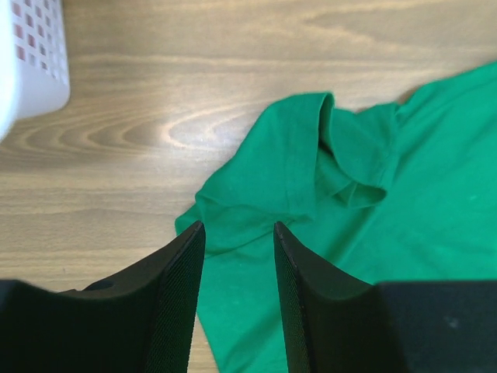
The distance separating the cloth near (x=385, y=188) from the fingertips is 12.1 cm.
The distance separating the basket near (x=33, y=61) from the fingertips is 14.5 cm.
